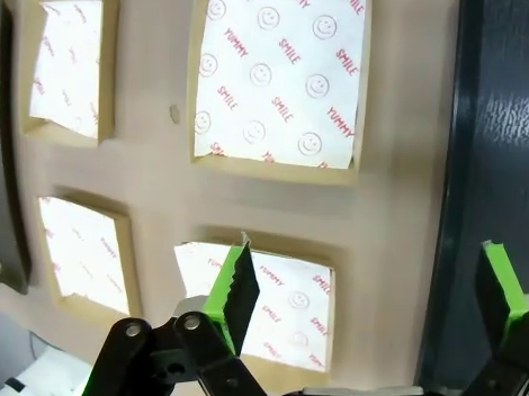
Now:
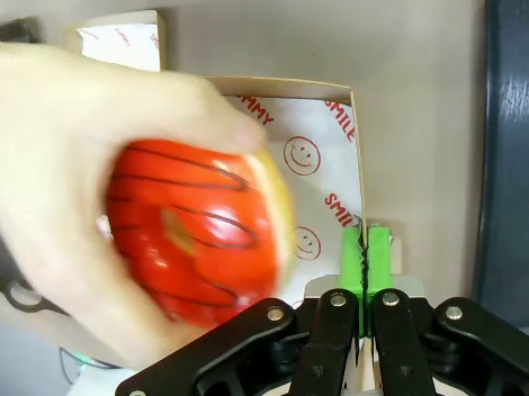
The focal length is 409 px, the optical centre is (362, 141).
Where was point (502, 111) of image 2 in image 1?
[479, 127]
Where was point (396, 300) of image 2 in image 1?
on the gripper
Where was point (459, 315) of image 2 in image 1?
on the gripper
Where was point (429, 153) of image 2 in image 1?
[383, 171]
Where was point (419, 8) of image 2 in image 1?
out of view
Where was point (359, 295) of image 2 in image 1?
on the gripper
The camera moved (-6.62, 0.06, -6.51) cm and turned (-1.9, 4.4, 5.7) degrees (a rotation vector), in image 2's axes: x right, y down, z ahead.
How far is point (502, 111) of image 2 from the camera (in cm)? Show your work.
Match in image 1: (479, 127)
Lens distortion: too large to triangulate
Estimated depth: about 35.1 cm
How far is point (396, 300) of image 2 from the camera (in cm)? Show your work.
Match in image 1: it moves with the camera, so can't triangulate
Estimated depth: about 9.8 cm
